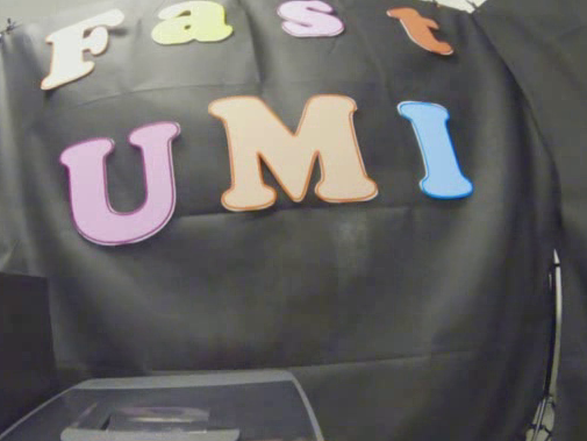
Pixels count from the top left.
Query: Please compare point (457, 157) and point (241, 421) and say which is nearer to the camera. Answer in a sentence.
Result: Between point (457, 157) and point (241, 421), the lens is nearest to point (241, 421).
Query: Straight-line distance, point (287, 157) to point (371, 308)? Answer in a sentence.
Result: The direct distance between point (287, 157) and point (371, 308) works out to 36.5 centimetres.
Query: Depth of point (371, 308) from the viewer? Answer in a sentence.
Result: Point (371, 308) is at a depth of 69.7 centimetres.
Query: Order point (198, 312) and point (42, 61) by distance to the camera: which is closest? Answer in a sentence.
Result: Looking at point (198, 312) and point (42, 61), the camera sits closer to point (198, 312).
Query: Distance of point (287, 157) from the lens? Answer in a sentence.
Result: From the lens, point (287, 157) is about 73.8 centimetres away.
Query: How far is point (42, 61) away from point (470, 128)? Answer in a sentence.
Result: Taking depth into account, point (42, 61) and point (470, 128) are 109.5 centimetres apart.
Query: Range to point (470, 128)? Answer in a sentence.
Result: Point (470, 128) has a depth from the camera of 84.6 centimetres.
